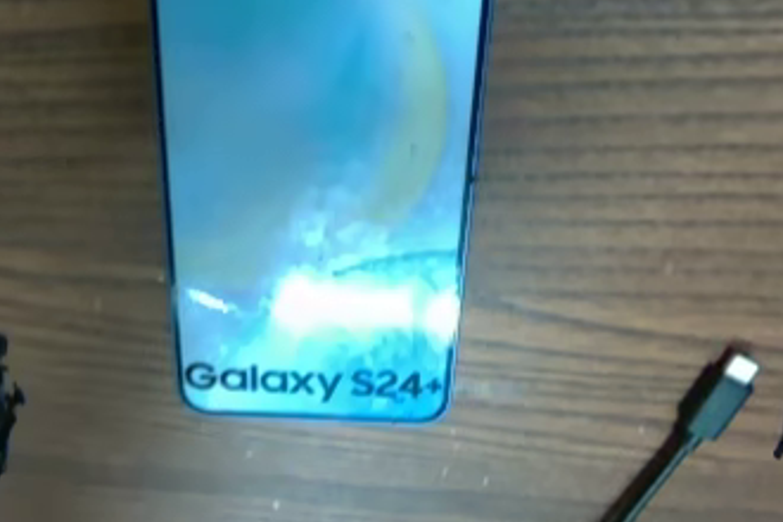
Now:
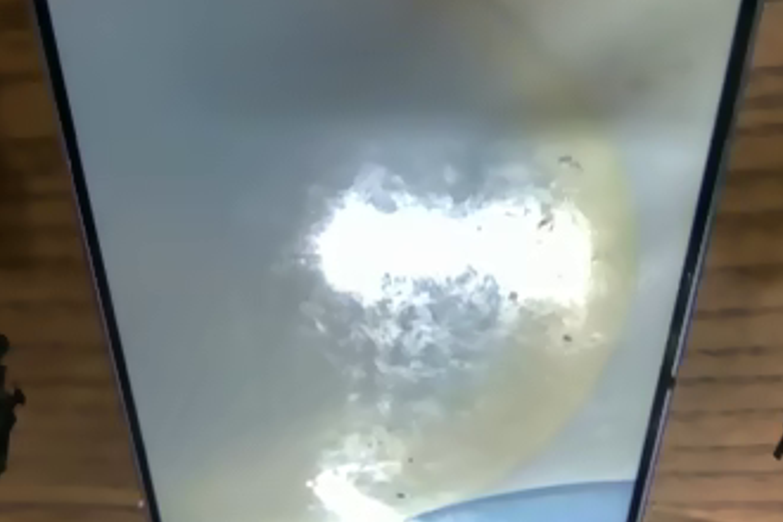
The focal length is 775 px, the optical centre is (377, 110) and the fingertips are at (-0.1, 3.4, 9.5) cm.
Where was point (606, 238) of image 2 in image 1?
[429, 83]
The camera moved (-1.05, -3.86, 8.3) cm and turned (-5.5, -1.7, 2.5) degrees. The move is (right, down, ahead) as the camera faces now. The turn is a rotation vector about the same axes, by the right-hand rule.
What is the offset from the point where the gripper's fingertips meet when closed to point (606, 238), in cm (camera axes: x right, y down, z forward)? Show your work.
In image 1: (429, 83)
Lens distortion: small
With the camera's turn undone = (429, 83) rotated by (5.5, 1.7, -2.5) degrees = (450, 5)
Disparity in y = 5 - 238 = -233 px
Pixels from centre = 5 - 110 = -105 px
Depth = (focal length · move down - pixels from centre · move ahead) / disparity = (775 · (-3.86) - (-105) · 8.3) / (-233) = (-2991.5 - (-871.5)) / (-233) = -2120 / (-233) = 9.1 cm
Right of the camera = (x - centre x) · depth / focal length = (606 - 377) · 9.1 / 775 = 2.7 cm
Down from the camera = (y - centre y) · depth / focal length = (238 - 110) · 9.1 / 775 = 1.5 cm
From the fingertips = (right, down, depth) - fingertips = (2.7, 1.5, 9.1) - (-0.1, 3.4, 9.5) = (2.8, -1.9, -0.4) cm
If I closed now, would that point be between the fingertips? no
